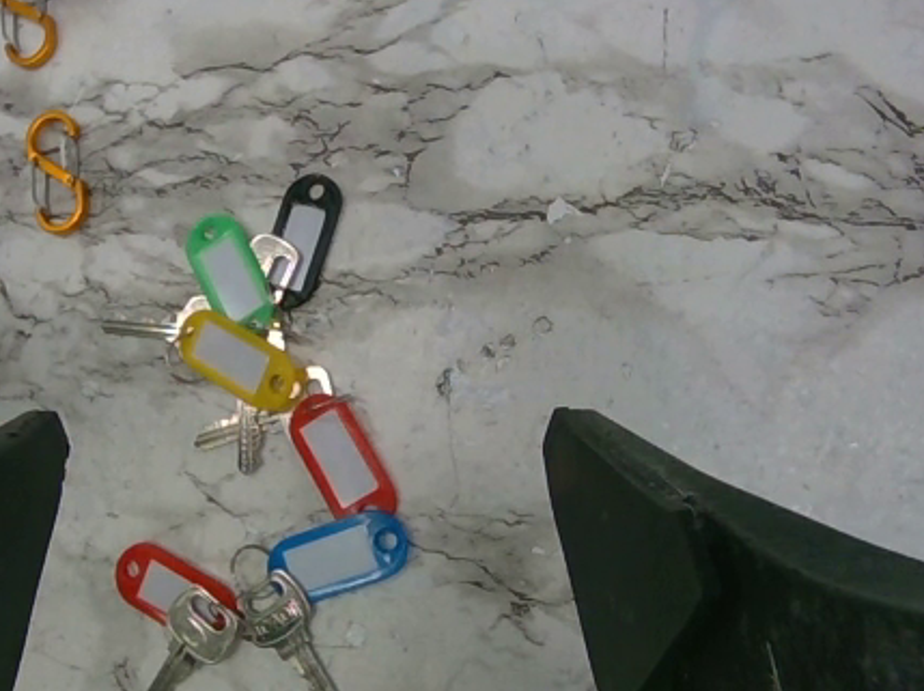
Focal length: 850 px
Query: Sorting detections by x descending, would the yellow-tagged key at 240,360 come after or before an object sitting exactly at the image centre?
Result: after
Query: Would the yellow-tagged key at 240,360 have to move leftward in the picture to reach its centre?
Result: no
